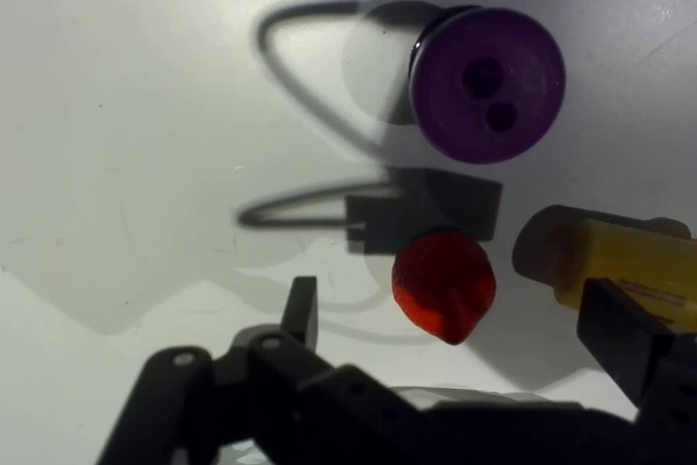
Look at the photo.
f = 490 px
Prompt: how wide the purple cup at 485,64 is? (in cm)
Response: Around 4.5 cm, I'd say.

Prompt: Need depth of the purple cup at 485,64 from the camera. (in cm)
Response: Somewhere near 14.1 cm.

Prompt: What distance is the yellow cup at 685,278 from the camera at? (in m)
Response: Looks like 0.185 m.

